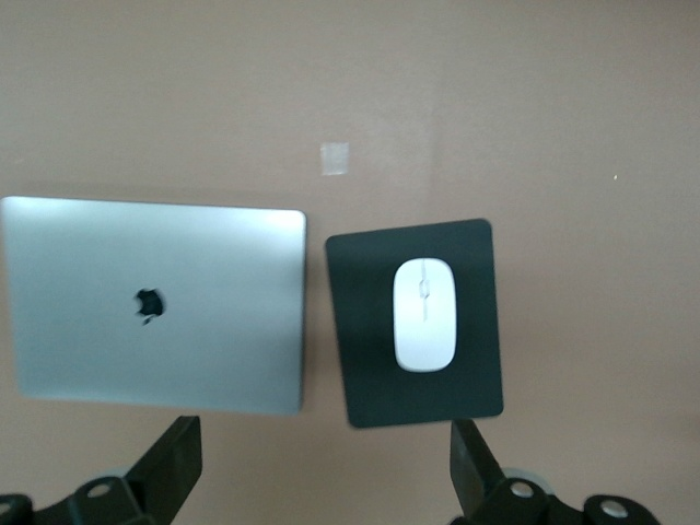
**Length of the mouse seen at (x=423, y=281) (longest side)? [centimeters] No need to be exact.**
close to 11 cm

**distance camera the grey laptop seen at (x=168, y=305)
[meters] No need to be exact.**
The camera is 0.42 m from the grey laptop seen at (x=168, y=305).

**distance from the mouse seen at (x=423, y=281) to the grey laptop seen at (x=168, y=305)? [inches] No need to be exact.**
It comes to 10 in.

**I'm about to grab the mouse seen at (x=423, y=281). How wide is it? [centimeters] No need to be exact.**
The mouse seen at (x=423, y=281): about 6 cm.

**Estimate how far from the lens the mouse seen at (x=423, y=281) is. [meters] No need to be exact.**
Estimated at 0.41 m.

